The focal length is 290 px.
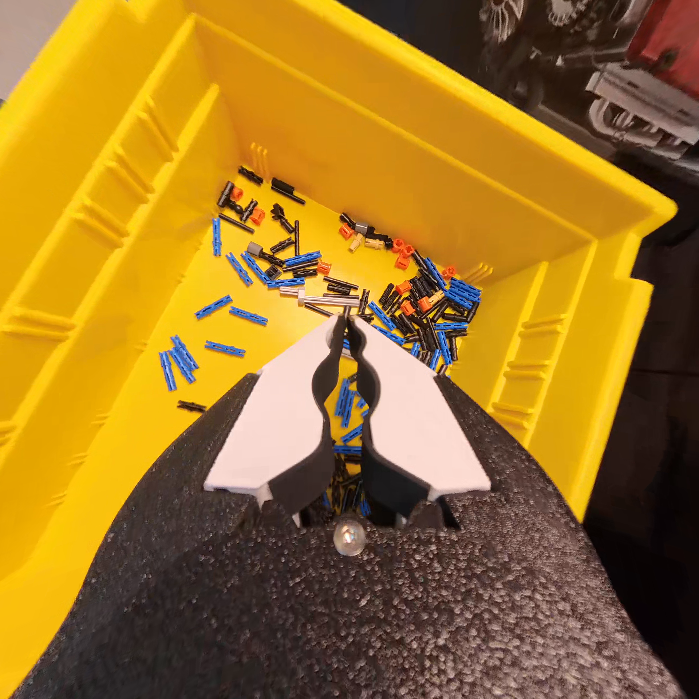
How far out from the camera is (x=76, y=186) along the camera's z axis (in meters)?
0.106

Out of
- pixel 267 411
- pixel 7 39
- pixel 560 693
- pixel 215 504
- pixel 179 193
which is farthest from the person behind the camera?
pixel 7 39

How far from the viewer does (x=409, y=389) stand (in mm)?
91

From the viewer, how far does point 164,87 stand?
0.392 feet

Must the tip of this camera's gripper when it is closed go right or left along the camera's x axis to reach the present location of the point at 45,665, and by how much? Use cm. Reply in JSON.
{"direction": "left", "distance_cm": 4.3}

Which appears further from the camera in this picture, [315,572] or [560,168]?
[560,168]

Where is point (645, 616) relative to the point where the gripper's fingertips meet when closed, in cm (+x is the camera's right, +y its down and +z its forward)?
(19.3, 18.8, 3.9)

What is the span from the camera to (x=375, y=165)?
150mm

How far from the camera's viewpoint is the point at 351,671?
3.8 cm

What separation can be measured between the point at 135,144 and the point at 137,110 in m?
0.012

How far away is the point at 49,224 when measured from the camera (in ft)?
0.338

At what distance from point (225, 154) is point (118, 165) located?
0.070 metres

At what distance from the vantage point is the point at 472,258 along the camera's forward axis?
0.611 ft

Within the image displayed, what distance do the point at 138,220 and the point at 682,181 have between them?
9.90 inches

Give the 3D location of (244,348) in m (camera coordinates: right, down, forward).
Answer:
(-0.066, 0.000, 0.182)

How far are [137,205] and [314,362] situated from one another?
0.374ft

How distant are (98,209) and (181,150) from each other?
5.1 cm

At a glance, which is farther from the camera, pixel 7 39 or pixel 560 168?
pixel 7 39

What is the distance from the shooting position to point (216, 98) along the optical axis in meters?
0.145

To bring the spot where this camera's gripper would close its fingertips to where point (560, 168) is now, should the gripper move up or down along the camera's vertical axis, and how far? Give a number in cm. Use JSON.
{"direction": "up", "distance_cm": 5.7}

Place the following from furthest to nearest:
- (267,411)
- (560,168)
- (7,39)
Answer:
(7,39)
(560,168)
(267,411)

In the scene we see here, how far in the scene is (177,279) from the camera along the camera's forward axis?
0.177m

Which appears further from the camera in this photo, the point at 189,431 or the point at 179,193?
the point at 179,193

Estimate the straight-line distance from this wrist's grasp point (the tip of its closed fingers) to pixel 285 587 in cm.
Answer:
11.9

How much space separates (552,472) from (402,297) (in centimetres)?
12.8

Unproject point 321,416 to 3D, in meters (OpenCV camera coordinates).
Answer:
(-0.008, 0.019, 0.081)

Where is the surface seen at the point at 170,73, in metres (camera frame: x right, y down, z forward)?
(-0.073, -0.112, 0.119)
